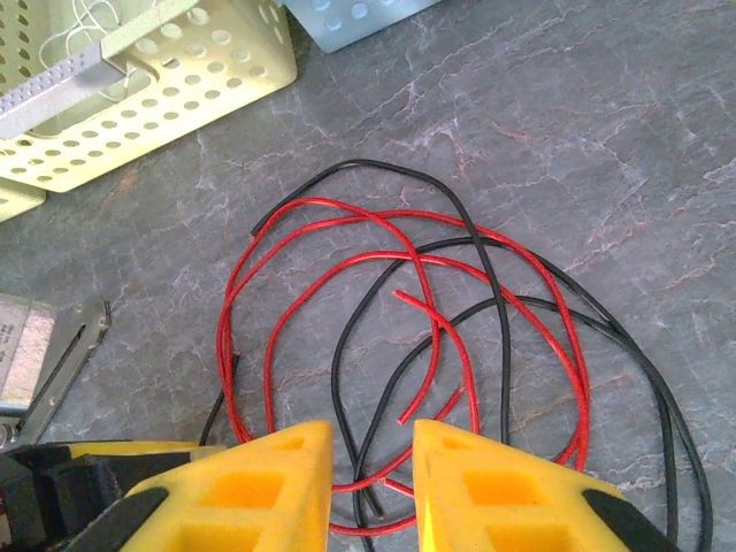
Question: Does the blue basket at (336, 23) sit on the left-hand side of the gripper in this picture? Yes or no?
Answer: yes

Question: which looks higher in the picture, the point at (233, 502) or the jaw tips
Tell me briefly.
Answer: In the picture, the jaw tips appear higher than the point at (233, 502).

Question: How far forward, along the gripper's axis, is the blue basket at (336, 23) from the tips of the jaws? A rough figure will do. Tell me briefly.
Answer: Close to 8 inches.

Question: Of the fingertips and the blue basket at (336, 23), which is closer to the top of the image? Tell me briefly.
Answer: The blue basket at (336, 23) is closer to the top edge than the fingertips.

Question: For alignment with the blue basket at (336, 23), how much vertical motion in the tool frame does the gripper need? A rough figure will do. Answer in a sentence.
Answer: I'd say 3 inches up.

